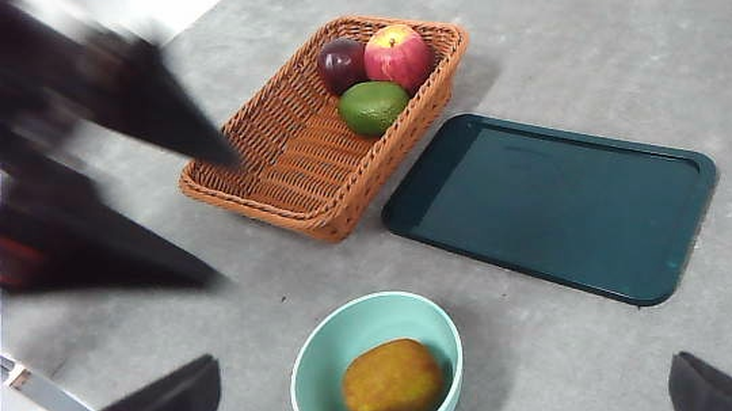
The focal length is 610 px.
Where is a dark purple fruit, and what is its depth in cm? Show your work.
Location: (340, 64)
Endpoints: (321, 75), (363, 54)
Span in pixels = sqrt((363 - 321)^2 + (75 - 54)^2) = 47 px
Physical span: about 5.0 cm
Distance from the camera = focal length * physical span / span in pixels = 610 * 5.0 / 47 = 64.9 cm
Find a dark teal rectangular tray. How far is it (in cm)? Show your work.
Location: (549, 205)
Endpoints: (419, 158), (695, 237)
Span in pixels = sqrt((695 - 419)^2 + (237 - 158)^2) = 287 px
Physical span: about 26.9 cm
Distance from the camera = focal length * physical span / span in pixels = 610 * 26.9 / 287 = 57.2 cm
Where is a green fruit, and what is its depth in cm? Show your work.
Location: (373, 106)
Endpoints: (350, 127), (391, 82)
Span in pixels = sqrt((391 - 350)^2 + (127 - 82)^2) = 61 px
Physical span: about 6.1 cm
Distance from the camera = focal length * physical span / span in pixels = 610 * 6.1 / 61 = 61.0 cm
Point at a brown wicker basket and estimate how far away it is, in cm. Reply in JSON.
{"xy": [292, 162], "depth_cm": 64.6}
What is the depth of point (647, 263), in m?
0.476
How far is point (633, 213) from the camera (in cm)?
51.0
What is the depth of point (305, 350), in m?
0.439
